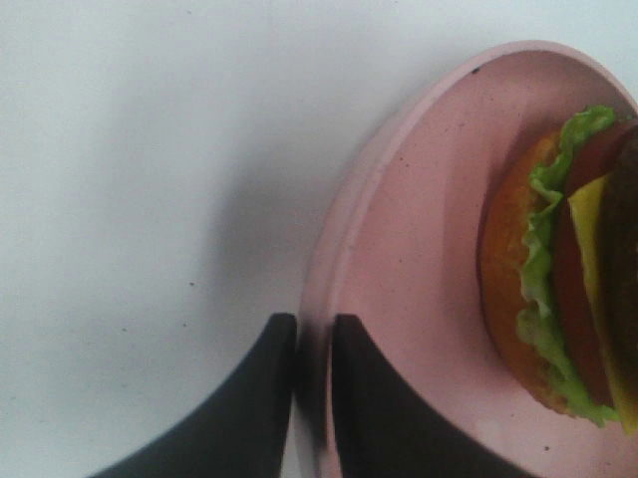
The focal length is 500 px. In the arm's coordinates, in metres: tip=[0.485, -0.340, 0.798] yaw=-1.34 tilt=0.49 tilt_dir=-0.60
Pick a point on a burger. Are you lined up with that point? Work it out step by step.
Burger: pixel (563, 270)
Where the gripper would land: (280, 321)
Offset right in the image ≈ 0.075 m
Offset up in the image ≈ 0.016 m
Image right, in the arm's axes = (cos(yaw), sin(yaw)) = (cos(-1.34), sin(-1.34)) = (0.229, -0.973)
Image up, in the arm's axes = (-sin(yaw), cos(yaw)) = (0.973, 0.229)
Move = offset right · image right + offset up · image up = 0.075 · (0.229, -0.973) + 0.016 · (0.973, 0.229) = (0.033, -0.069) m
Target = tip + move = (0.485, -0.340) + (0.033, -0.069) = (0.518, -0.409) m
Distance to move = √(0.033² + (-0.069)²) = 0.076 m
Lined up (within 0.02 m)? 0.076 ≥ 0.02, so no
